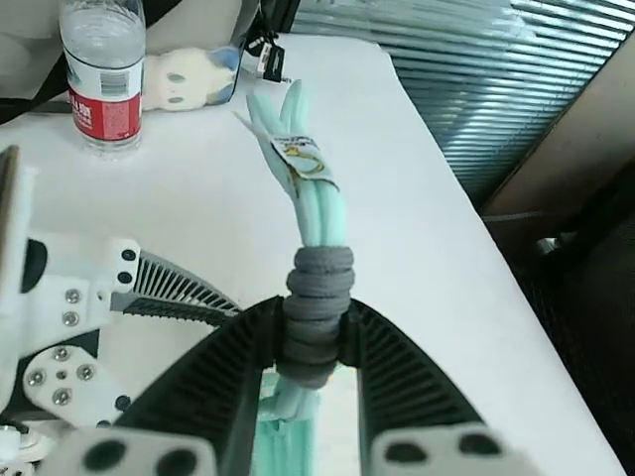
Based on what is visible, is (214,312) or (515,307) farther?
(515,307)

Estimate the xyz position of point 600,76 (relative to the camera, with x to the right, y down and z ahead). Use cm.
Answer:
(65.9, -38.9, 107.8)

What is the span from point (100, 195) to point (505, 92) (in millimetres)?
942

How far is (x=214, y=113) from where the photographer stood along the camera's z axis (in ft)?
1.762

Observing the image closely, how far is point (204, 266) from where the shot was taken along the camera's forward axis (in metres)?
0.430

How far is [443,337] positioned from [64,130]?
0.449m

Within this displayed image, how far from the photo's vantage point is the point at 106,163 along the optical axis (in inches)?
17.69

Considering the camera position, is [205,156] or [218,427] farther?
[205,156]

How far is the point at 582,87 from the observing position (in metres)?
1.137

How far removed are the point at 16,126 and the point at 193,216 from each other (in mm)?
189

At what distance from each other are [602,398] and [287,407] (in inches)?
28.47

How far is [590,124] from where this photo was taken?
116.6 centimetres

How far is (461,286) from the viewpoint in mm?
539

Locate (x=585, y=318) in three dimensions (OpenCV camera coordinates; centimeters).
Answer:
(40.9, 12.7, 71.0)

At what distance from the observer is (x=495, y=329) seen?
523 millimetres

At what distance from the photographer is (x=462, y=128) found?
1118 millimetres

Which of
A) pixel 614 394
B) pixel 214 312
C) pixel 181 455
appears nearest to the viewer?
pixel 181 455
